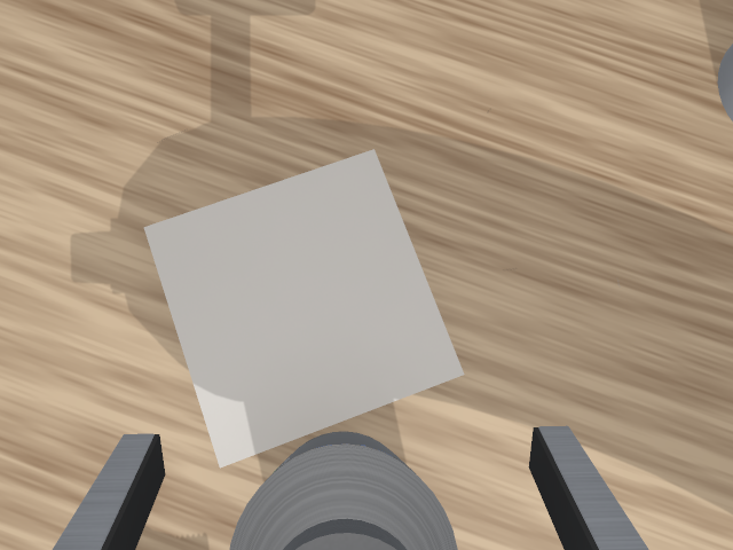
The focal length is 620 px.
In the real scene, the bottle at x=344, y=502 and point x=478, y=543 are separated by 12.2 cm, point to point.
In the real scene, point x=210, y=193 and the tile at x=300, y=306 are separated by 6.0 cm, point to point.
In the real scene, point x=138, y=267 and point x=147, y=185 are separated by 3.4 cm, point to point.
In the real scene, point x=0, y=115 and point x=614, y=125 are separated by 25.3 cm, point to point.
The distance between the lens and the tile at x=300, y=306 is 23.6 cm.
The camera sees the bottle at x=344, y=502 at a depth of 12.5 cm.
